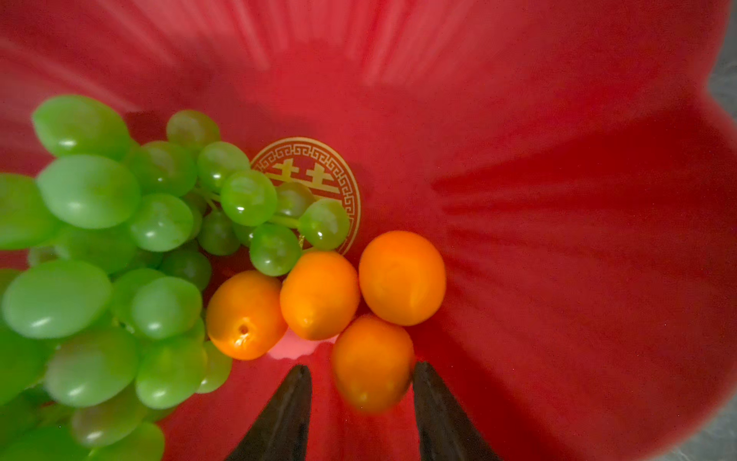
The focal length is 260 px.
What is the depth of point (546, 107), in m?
0.074
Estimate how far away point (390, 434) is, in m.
0.100
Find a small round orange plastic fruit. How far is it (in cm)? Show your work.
Location: (372, 360)
Edge pixels: (333, 348), (410, 381)
Size in pixels = √((410 - 333)² + (381 - 348)²) = 84 px
True size ≈ 3.0 cm
Depth = focal length × true size / size in pixels = 260 × 3.0 / 84 = 9.3 cm
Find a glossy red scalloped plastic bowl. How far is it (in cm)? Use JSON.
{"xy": [528, 130], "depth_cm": 7.9}
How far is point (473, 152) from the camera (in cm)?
9.4
